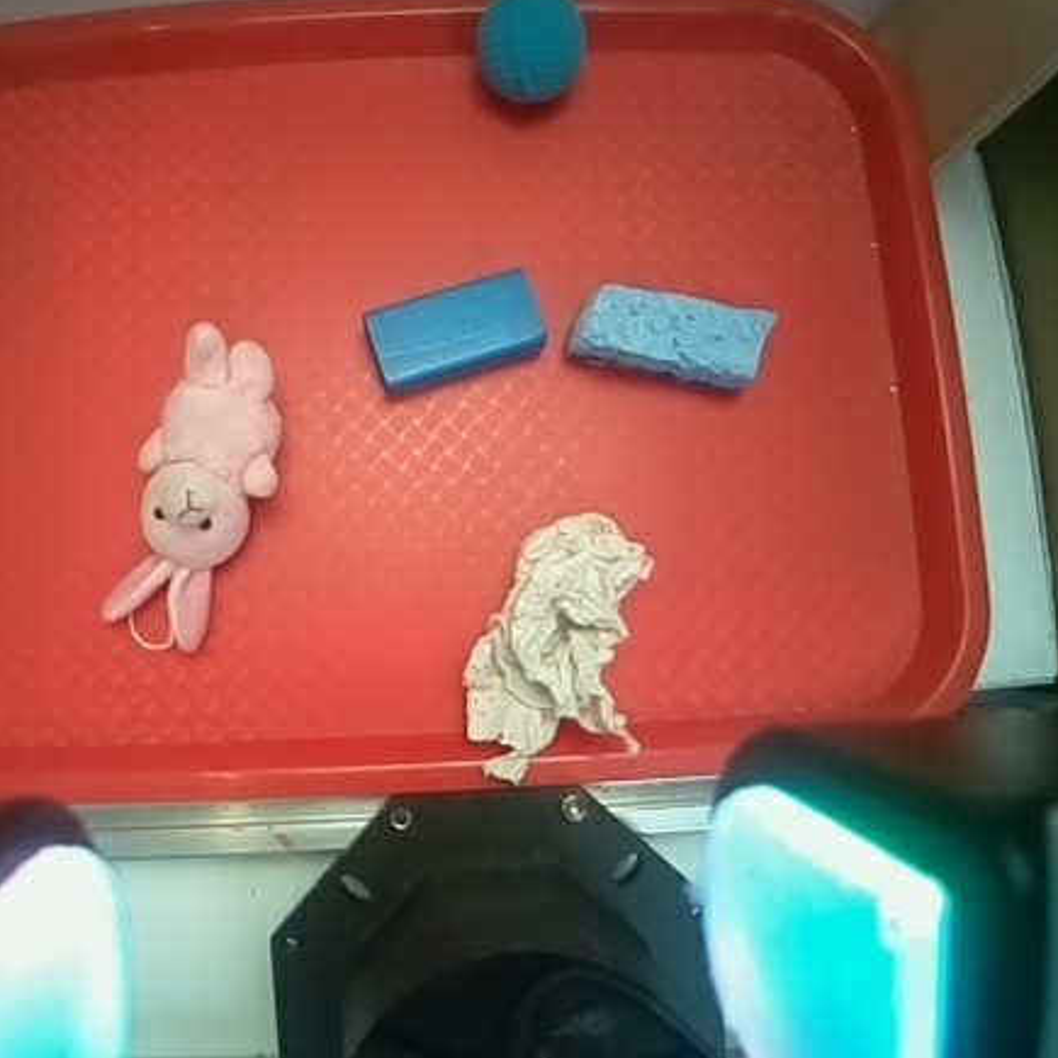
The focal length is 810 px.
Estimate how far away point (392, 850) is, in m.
0.271
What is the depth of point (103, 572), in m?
0.294
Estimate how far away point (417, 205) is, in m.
0.311
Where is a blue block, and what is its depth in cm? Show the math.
Pixel: (456, 331)
Edge pixels: (374, 356), (537, 309)
Span in pixels = sqrt((537 - 374)^2 + (356 - 309)^2) = 170 px
Real span: about 6.2 cm
Depth = focal length * real span / span in pixels = 810 * 6.2 / 170 = 29.5 cm
